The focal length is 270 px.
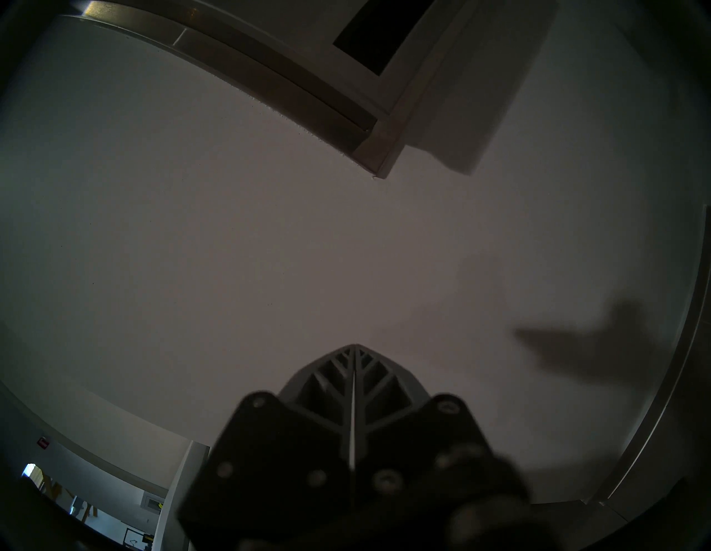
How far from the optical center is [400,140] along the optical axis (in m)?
0.22

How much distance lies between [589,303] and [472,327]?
0.20 meters

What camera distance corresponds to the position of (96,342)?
0.602 ft

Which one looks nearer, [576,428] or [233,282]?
[233,282]

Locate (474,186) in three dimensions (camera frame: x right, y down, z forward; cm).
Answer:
(11.2, -8.4, 24.3)

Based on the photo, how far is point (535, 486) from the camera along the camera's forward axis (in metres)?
0.37

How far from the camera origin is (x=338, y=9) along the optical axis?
0.14 m

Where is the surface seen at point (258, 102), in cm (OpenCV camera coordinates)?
(-7.2, -13.1, 18.7)

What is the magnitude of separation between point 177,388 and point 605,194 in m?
0.52

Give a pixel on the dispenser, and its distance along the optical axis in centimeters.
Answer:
(379, 153), 21.3 centimeters

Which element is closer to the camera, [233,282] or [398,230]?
[233,282]

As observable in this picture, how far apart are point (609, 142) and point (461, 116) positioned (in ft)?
0.82

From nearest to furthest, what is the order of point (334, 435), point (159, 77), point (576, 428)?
point (334, 435) → point (159, 77) → point (576, 428)

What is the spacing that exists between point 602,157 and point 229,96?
0.42 metres

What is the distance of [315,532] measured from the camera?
0.04 meters

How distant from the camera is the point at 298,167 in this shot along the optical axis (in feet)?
0.67

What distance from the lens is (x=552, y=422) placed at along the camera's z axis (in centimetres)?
34.0

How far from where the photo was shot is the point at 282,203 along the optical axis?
205mm
